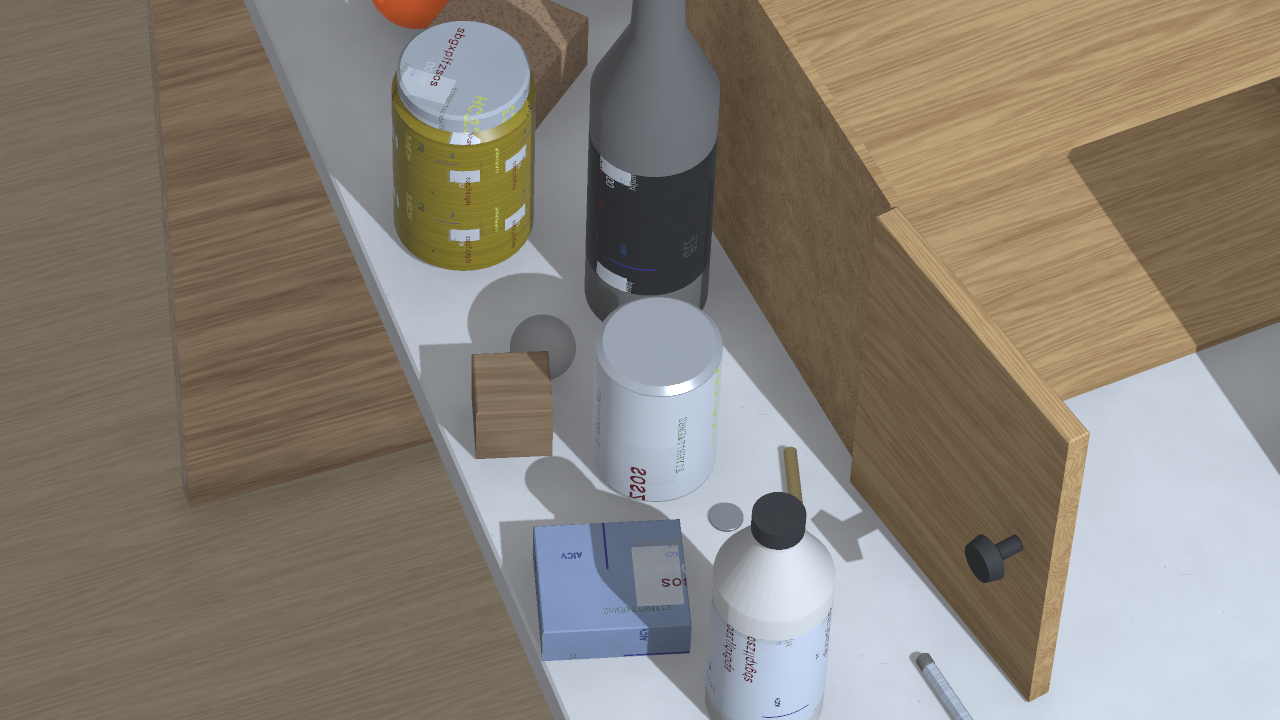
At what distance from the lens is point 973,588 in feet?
9.426

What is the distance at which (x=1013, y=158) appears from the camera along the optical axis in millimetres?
2803

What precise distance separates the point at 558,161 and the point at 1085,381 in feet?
1.194

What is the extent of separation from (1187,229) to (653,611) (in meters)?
0.457

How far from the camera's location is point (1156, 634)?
290.8cm

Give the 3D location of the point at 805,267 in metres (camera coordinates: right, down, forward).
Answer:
(0.098, -0.055, 2.948)

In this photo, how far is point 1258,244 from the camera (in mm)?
3085

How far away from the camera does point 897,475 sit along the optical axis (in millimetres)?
2901

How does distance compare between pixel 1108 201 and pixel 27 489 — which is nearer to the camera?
pixel 1108 201

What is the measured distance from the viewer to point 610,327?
289.8 cm

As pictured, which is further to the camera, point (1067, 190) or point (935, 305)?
point (1067, 190)

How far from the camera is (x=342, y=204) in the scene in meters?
3.096

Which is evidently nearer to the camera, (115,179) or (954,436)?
(954,436)

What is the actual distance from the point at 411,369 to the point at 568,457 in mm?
119

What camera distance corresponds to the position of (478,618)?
392.2 cm

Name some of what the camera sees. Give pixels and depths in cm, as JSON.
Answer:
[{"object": "ball", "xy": [546, 339], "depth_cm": 298.3}, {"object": "jar", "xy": [463, 146], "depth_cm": 296.4}]

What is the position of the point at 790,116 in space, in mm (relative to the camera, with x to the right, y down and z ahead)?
(87, -141, 2885)

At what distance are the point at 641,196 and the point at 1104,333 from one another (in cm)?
31.2
